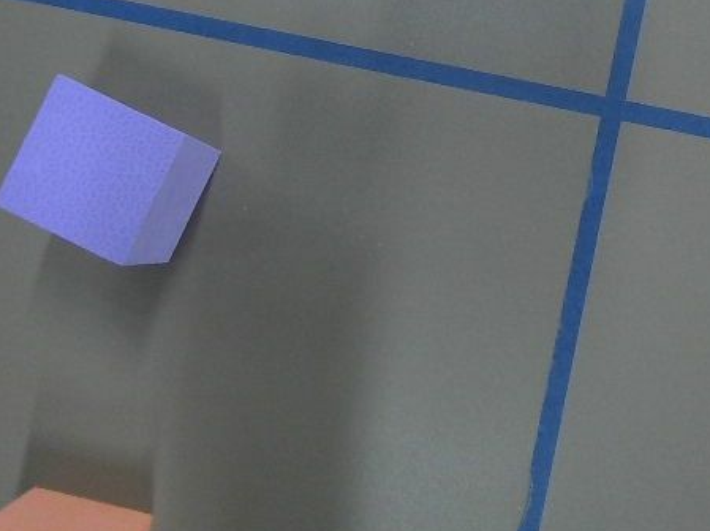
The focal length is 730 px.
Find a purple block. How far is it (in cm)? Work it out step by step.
Position in the image: (101, 174)
Opposite edges: (26, 138), (189, 217)
Span in the image = √((189 − 26)² + (217 − 138)²) = 181 px
Real span ≈ 8.0 cm
Distance from the camera = focal length × real span / span in the image = 730 × 8.0 / 181 = 32.3 cm
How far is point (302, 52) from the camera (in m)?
0.365
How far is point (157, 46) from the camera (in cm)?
36.7
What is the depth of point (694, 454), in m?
0.351
